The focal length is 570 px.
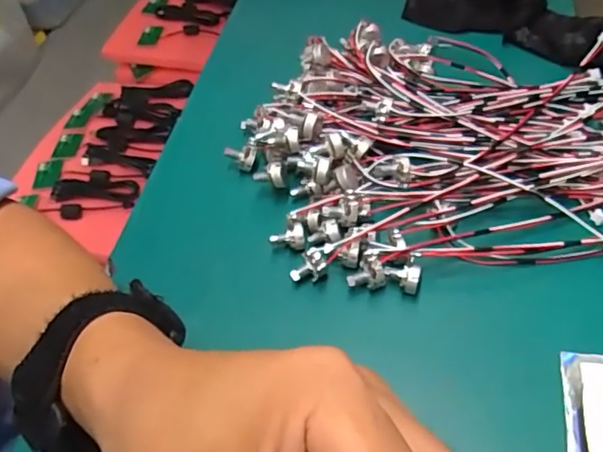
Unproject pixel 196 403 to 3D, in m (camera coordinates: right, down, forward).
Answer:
(-0.028, 0.047, 0.159)

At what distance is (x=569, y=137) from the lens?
350 millimetres

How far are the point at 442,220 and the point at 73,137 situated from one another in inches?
35.20

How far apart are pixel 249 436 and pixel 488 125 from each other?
0.909 feet

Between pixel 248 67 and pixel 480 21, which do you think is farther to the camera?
pixel 248 67

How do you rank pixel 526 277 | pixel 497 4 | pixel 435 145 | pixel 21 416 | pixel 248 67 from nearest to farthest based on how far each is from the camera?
pixel 21 416 → pixel 526 277 → pixel 435 145 → pixel 497 4 → pixel 248 67

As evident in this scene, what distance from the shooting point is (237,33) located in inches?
22.22

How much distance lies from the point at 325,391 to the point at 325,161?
0.690 feet

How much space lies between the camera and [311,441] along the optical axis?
148 millimetres

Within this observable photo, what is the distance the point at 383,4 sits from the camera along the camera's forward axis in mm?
544

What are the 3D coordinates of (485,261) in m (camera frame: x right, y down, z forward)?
(0.107, 0.020, 0.326)

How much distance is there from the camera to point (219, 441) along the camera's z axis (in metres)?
0.151

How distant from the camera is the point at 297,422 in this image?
14.9cm

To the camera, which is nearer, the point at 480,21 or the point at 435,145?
the point at 435,145

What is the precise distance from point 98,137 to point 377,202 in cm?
83.3

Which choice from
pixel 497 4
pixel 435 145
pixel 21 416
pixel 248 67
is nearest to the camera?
pixel 21 416

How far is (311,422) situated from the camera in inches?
5.81

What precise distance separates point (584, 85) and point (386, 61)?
0.137m

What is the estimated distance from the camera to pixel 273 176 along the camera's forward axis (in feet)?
1.183

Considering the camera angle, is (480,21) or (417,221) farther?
(480,21)

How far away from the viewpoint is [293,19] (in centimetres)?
56.3

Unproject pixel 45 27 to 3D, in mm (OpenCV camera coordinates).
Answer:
(-842, -657, 1889)

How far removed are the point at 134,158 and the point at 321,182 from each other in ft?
2.367
